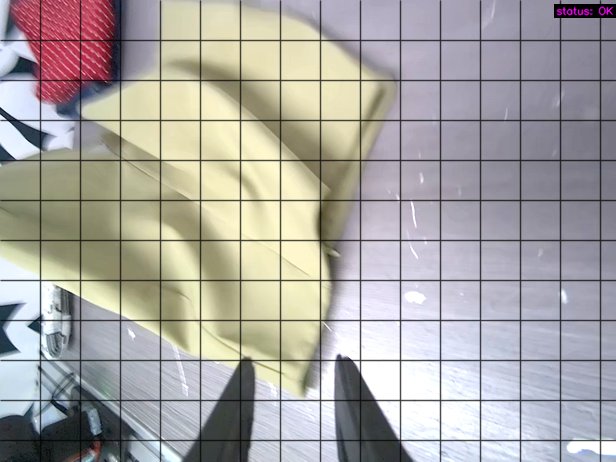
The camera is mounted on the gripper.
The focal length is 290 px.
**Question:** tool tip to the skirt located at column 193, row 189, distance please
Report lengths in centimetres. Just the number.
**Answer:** 26.8

